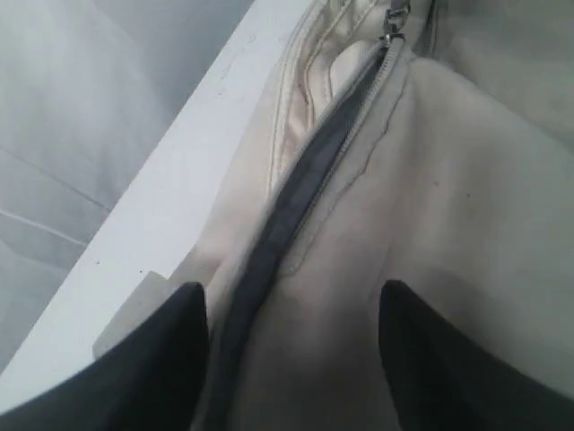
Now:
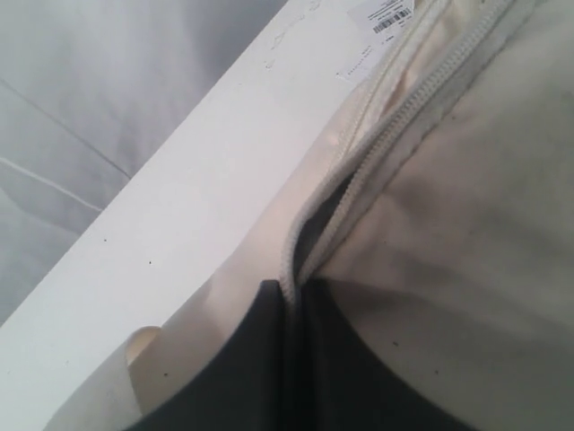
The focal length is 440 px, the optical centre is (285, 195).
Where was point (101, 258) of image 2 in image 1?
[96, 279]
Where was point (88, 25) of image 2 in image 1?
[57, 81]
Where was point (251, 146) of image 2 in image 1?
[214, 161]
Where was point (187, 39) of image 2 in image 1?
[146, 82]
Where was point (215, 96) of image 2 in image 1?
[177, 126]
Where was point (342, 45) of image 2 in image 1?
[278, 66]
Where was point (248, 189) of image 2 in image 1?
[217, 195]
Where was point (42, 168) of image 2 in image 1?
[30, 212]
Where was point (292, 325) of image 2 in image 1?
on the gripper
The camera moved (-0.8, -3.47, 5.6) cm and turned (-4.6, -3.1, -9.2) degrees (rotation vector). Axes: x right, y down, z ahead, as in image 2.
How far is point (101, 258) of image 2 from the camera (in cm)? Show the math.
Match in image 1: (96, 279)
Lens distortion: small
Without the rotation = (96, 279) rotated by (4.6, 3.1, 9.2) degrees = (117, 213)
Shift in y = 213 - 258 = -45 px
Pixels from centre = 213 - 195 = 18 px
Depth = (focal length · move down - pixels from centre · move ahead) / shift = (440 · (-3.47) - 18 · 5.6) / (-45) = (-1526.8 - 100.8) / (-45) = -1627.6 / (-45) = 36.2 cm
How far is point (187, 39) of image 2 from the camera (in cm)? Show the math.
Match in image 1: (146, 82)
Lens distortion: small
Without the rotation = (146, 82) rotated by (4.6, 3.1, 9.2) degrees = (191, 26)
Shift in y = 26 - 39 = -13 px
Pixels from centre = 26 - 195 = -169 px
Depth = (focal length · move down - pixels from centre · move ahead) / shift = (440 · (-3.47) - (-169) · 5.6) / (-13) = (-1526.8 - (-946.4)) / (-13) = -580.4 / (-13) = 44.6 cm
